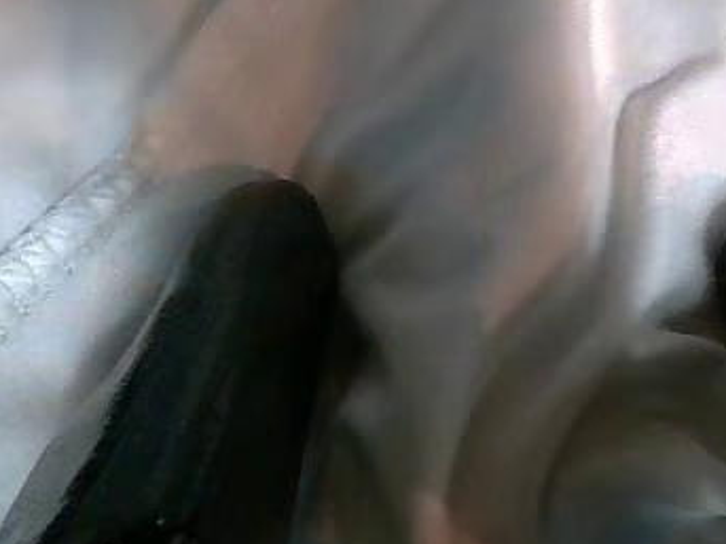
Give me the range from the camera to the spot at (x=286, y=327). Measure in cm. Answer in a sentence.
The image puts the spot at (x=286, y=327) at a depth of 8.3 cm.
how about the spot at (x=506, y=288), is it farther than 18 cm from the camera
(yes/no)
No
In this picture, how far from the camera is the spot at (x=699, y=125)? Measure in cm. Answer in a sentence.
The distance from the camera to the spot at (x=699, y=125) is 8.9 cm.
